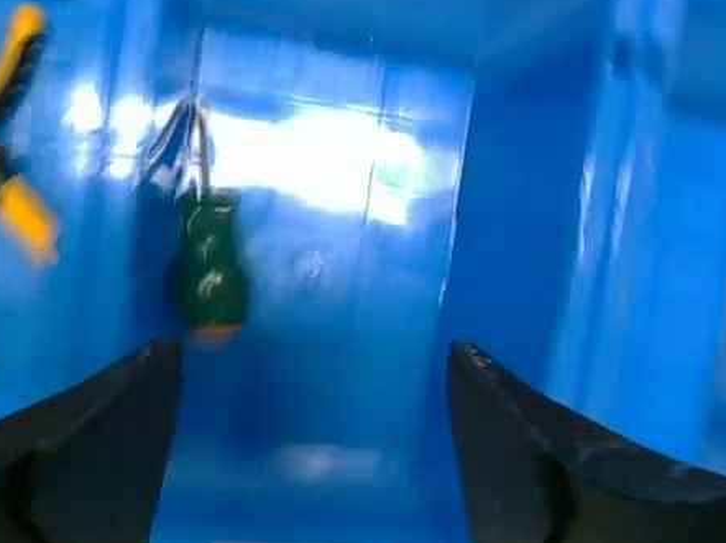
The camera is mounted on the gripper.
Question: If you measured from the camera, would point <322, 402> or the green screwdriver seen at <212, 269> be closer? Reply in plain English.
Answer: It's the green screwdriver seen at <212, 269>.

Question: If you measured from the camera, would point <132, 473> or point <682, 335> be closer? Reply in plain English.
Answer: It's point <132, 473>.

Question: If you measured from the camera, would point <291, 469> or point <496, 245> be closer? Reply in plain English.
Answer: It's point <496, 245>.

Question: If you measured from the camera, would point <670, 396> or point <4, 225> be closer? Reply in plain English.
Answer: It's point <4, 225>.

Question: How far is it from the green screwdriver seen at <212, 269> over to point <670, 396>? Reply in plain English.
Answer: I'd say 0.24 meters.

